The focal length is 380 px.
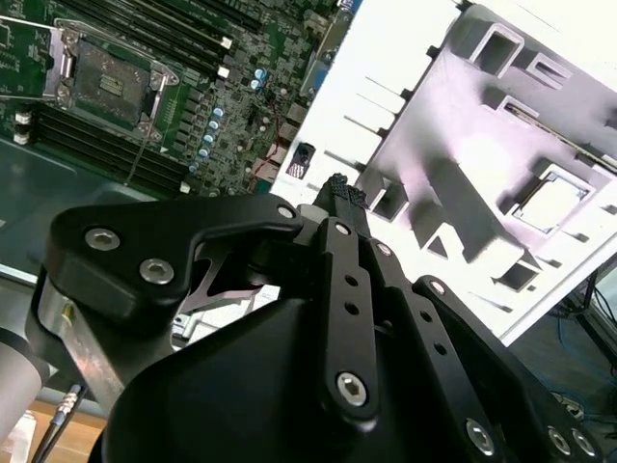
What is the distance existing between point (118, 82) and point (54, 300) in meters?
0.30

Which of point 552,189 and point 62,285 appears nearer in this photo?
point 62,285

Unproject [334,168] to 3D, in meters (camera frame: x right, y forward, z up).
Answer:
(0.027, 0.382, 0.061)

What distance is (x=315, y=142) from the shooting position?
193mm

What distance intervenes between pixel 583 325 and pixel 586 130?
3.189 ft

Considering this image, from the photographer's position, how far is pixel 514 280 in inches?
16.07

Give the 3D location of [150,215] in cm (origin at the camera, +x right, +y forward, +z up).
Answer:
(-3.6, 8.7, 0.3)

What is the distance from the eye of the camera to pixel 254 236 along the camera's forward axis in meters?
0.10

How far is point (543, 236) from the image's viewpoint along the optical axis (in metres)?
0.41

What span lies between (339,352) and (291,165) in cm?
14.2

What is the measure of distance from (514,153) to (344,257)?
1.074 ft

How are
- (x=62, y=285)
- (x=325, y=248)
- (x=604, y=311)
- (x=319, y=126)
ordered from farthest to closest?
(x=604, y=311), (x=319, y=126), (x=325, y=248), (x=62, y=285)

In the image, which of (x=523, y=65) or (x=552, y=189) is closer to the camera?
(x=523, y=65)

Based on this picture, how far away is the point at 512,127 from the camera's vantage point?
348mm

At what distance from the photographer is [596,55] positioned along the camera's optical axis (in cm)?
31.6

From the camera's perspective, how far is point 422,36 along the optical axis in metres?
0.32

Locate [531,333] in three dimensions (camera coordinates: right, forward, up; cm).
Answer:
(95.9, 161.6, -44.2)

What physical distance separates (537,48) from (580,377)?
1971 millimetres

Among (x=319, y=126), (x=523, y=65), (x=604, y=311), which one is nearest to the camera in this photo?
(x=319, y=126)

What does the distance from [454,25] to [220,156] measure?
0.753 feet

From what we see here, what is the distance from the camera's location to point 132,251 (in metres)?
0.08

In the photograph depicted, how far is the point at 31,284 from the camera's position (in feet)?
0.81

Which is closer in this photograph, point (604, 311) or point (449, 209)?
point (449, 209)
